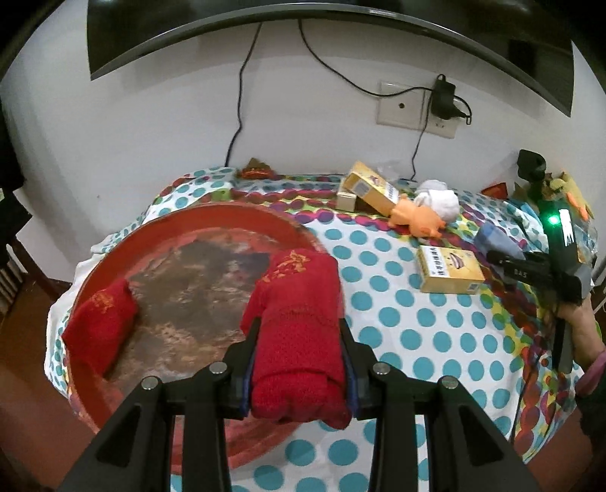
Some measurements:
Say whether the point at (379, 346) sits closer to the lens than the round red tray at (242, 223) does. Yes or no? Yes.
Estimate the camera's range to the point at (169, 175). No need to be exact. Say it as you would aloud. Four hundred fifty-four millimetres.
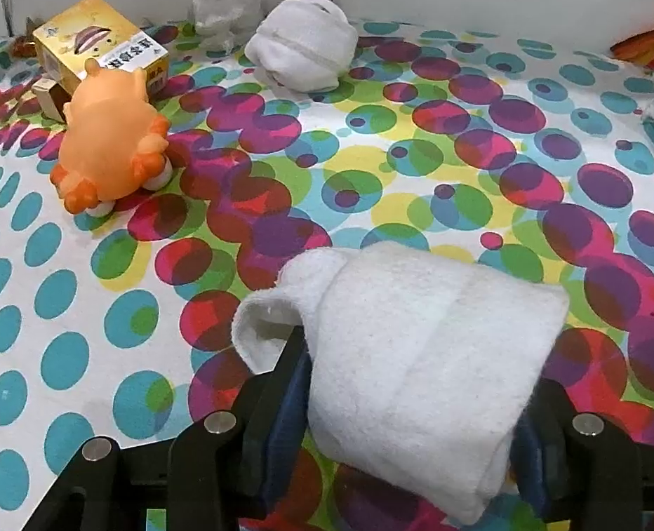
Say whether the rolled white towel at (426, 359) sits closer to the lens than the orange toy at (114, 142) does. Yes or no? Yes.
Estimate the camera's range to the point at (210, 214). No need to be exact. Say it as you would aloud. One hundred eighty-seven millimetres.
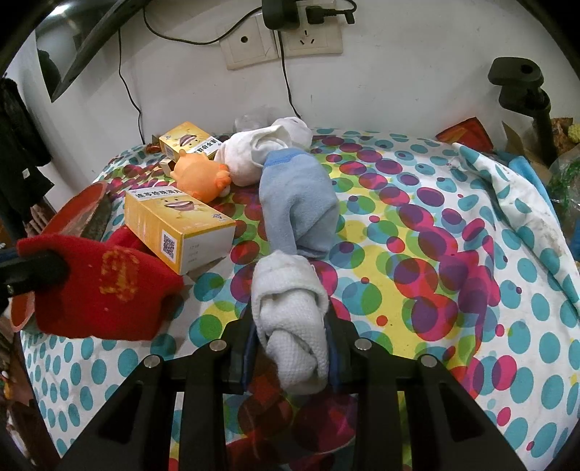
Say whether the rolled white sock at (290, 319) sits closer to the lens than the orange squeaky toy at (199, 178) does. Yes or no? Yes.
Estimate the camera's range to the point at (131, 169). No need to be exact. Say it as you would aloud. Three hundred sixty-six millimetres.
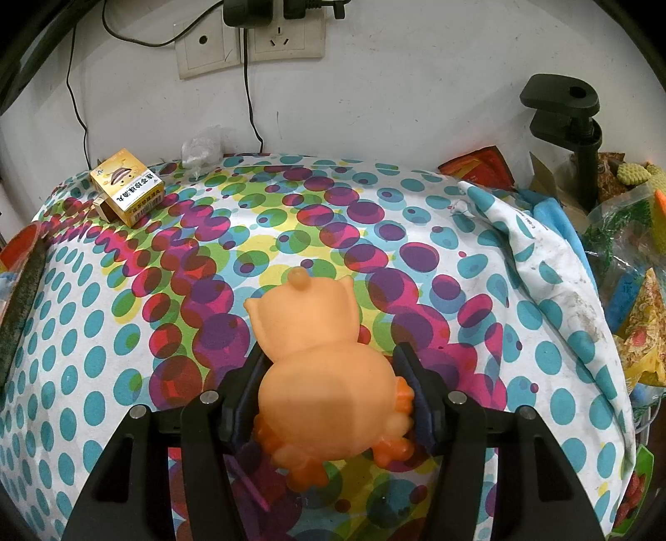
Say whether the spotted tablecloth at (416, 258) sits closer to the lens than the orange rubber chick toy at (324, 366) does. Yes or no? No.
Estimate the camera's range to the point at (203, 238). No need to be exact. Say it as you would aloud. One hundred eighty-two millimetres.
